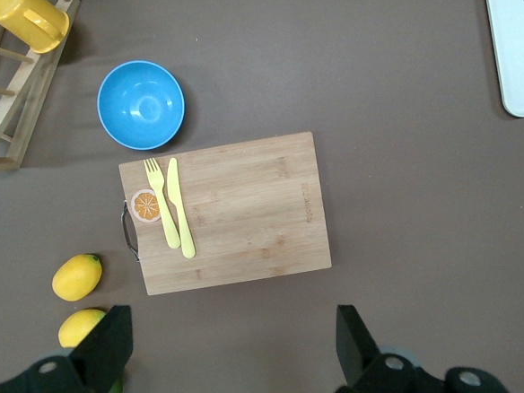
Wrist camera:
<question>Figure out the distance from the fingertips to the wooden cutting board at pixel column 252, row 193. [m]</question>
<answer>about 0.425 m</answer>
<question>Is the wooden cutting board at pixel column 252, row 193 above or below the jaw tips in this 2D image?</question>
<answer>above</answer>
